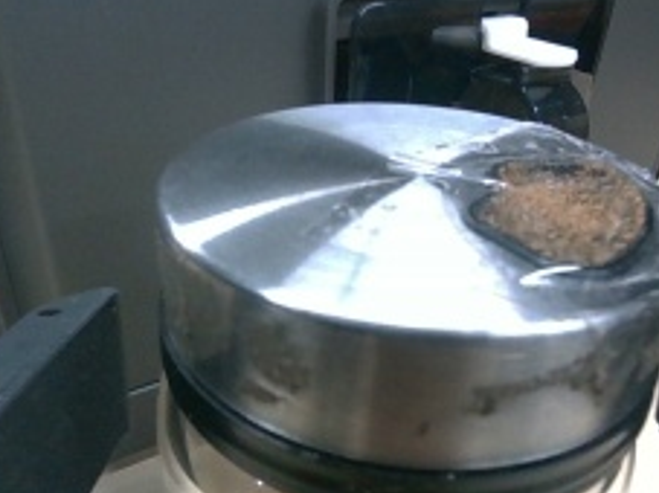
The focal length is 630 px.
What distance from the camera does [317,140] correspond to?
94 millimetres

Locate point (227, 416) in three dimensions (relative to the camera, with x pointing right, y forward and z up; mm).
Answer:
(-11, 70, -19)

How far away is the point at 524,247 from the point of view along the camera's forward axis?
0.07 m

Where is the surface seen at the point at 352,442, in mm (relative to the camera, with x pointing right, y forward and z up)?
(2, 65, -20)

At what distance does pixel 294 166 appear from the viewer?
0.09 meters

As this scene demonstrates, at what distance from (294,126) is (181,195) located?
0.03 m

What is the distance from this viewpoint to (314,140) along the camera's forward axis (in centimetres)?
9.4

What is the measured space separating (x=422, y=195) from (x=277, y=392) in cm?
3.2

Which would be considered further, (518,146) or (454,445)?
(518,146)

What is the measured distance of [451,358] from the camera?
60 millimetres

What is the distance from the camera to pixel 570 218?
0.263 feet

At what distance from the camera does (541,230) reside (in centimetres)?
7.7

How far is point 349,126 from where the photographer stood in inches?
3.93

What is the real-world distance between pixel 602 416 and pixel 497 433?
0.47 inches

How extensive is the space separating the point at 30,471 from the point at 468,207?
0.06 m

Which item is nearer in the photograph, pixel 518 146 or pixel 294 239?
pixel 294 239

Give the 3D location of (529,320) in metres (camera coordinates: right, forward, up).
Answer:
(0.020, 0.063, -0.007)

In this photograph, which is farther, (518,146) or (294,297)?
(518,146)

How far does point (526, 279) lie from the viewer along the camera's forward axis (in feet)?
0.22

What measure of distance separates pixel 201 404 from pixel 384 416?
0.88 inches

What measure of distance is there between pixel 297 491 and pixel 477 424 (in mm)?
23
